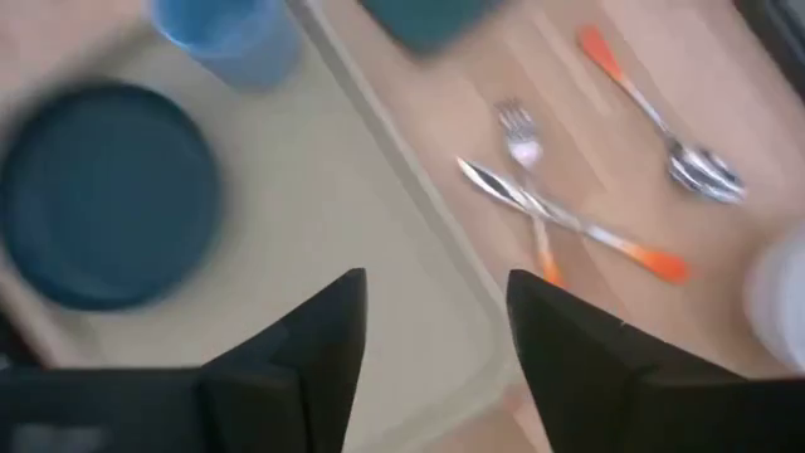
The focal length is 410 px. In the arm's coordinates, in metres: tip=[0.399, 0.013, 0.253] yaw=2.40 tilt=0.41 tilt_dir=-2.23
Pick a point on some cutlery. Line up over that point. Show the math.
Cutlery: at (567, 215)
Where the gripper would land: (423, 257)
Error right in the image ≈ 0.130 m
Error up in the image ≈ 0.037 m
Image right, in the arm's axes = (cos(yaw), sin(yaw)) = (cos(2.40), sin(2.40)) = (-0.737, 0.675)
Image up, in the arm's axes = (-sin(yaw), cos(yaw)) = (-0.675, -0.737)
Move = error right × image right + error up × image up = 0.130 × (-0.737, 0.675) + 0.037 × (-0.675, -0.737) = (-0.121, 0.060) m
Goal = tip + move = (0.399, 0.013) + (-0.121, 0.060) = (0.278, 0.073) m
Distance to move = √((-0.121)² + 0.060²) = 0.135 m
Lined up to begin with (within 0.02 m)? 0.135 ≥ 0.02, so no
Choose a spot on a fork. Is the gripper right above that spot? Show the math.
Fork: at (518, 139)
Where the gripper would land: (423, 257)
Error right in the image ≈ 0.087 m
Error up in the image ≈ 0.107 m
Image right, in the arm's axes = (cos(yaw), sin(yaw)) = (cos(2.40), sin(2.40)) = (-0.737, 0.675)
Image up, in the arm's axes = (-sin(yaw), cos(yaw)) = (-0.675, -0.737)
Move = error right × image right + error up × image up = 0.087 × (-0.737, 0.675) + 0.107 × (-0.675, -0.737) = (-0.136, -0.020) m
Goal = tip + move = (0.399, 0.013) + (-0.136, -0.020) = (0.263, -0.007) m
Distance to move = √((-0.136)² + (-0.020)²) = 0.137 m
Lined up (within 0.02 m)? 0.137 ≥ 0.02, so no
